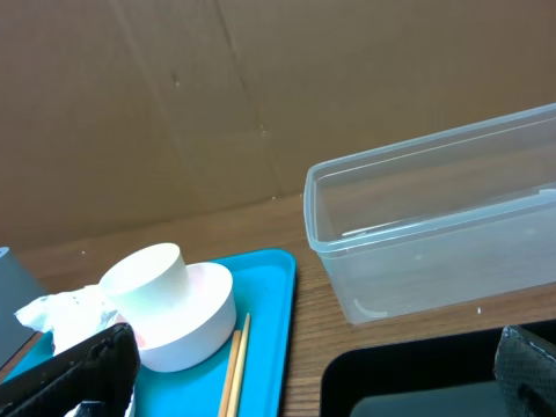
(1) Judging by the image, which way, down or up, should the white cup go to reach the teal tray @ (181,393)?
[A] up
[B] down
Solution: [B]
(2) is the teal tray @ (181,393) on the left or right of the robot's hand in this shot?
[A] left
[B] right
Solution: [A]
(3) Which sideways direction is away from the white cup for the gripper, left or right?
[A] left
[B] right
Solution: [B]
